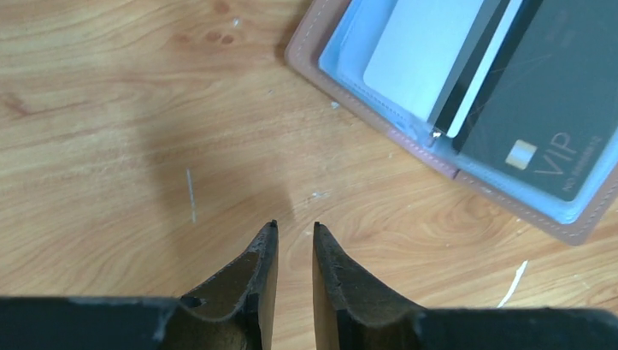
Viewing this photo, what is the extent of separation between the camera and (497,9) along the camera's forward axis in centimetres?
15.5

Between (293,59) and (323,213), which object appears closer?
(293,59)

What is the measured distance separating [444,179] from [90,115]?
0.159 m

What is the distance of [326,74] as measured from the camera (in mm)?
150

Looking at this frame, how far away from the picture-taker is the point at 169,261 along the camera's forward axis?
152 millimetres

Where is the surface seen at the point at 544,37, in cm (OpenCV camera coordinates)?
(9.9, -5.8, 15.9)

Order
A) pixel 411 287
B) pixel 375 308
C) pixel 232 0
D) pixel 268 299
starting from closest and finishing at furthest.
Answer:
pixel 375 308 < pixel 268 299 < pixel 232 0 < pixel 411 287

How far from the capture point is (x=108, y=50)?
0.419 feet

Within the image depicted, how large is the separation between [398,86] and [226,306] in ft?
0.367

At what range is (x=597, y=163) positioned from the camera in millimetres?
152

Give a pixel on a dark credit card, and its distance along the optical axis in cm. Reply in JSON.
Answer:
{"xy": [553, 108], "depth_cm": 15.6}

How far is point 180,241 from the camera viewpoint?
152 mm

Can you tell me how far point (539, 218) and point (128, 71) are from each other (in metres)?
0.180

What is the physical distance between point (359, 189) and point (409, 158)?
28mm

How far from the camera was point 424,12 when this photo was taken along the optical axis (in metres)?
0.147

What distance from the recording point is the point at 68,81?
0.414 feet

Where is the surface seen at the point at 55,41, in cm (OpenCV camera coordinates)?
(-8.5, -4.5, 12.2)

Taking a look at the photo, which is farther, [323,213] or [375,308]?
[323,213]
